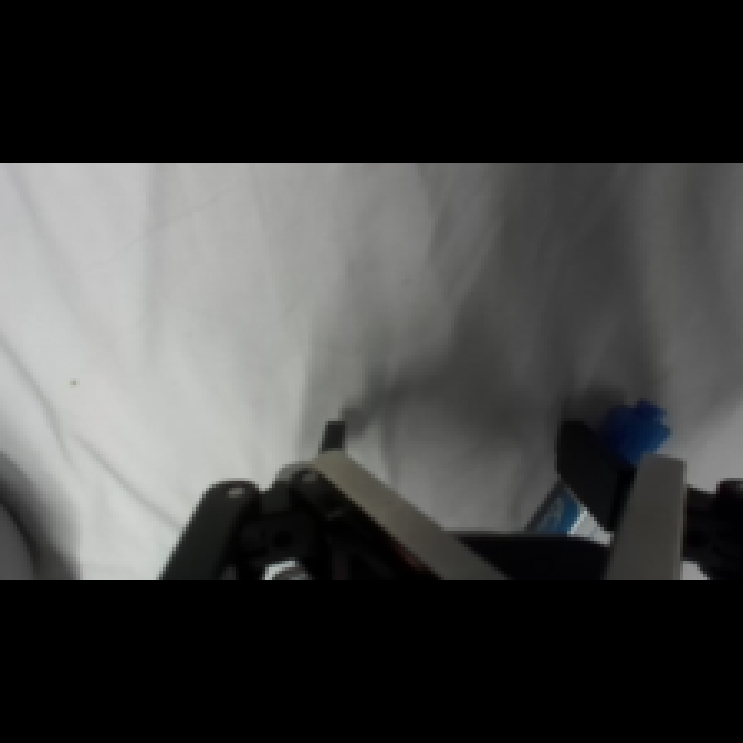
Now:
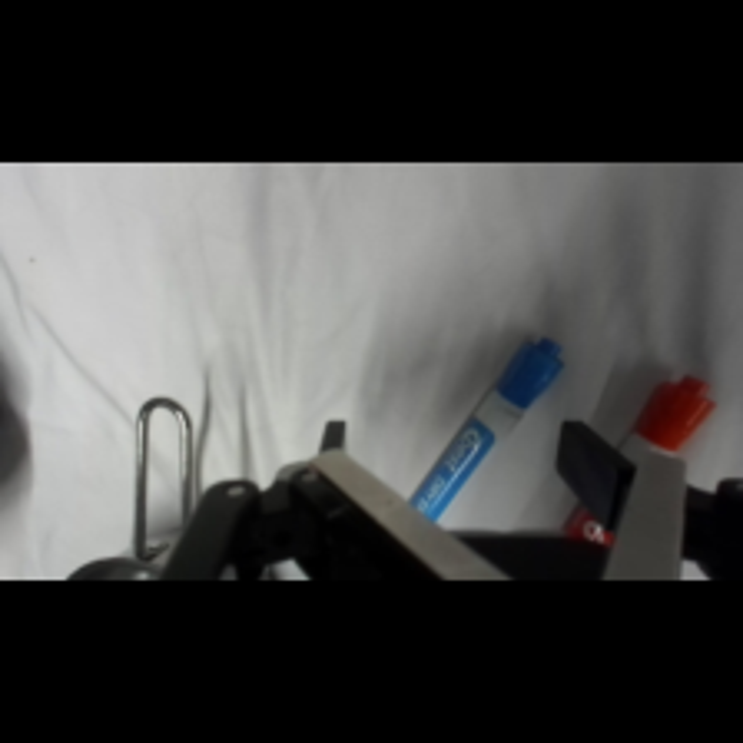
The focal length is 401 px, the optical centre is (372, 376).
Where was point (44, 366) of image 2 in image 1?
[95, 500]
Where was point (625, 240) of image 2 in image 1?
out of view
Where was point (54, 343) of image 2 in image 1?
[108, 474]
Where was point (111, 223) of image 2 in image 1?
[178, 340]
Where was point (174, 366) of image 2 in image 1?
hidden
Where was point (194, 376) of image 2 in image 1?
hidden
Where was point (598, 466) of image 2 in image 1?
on the gripper
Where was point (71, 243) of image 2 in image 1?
[125, 363]
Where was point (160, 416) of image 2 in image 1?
hidden
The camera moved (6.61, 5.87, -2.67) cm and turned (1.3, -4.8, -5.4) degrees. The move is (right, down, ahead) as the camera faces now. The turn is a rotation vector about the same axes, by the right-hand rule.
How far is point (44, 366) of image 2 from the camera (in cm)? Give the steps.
In image 1: (95, 500)
Lens distortion: small
With the camera's turn undone = (95, 500) rotated by (-1.3, 4.8, 5.4) degrees = (130, 479)
Disparity in y = 479 - 366 = 113 px
Pixels from centre = 479 - 376 = 103 px
Depth = (focal length × move down - pixels from centre × move ahead) / disparity = (401 × 5.87 - 103 × (-2.67)) / 113 = (2353.87 - (-275.01)) / 113 = 2628.88 / 113 = 23.3 cm
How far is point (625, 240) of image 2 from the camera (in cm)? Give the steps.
In image 1: out of view, so can't triangulate
Depth ≈ 15.1 cm
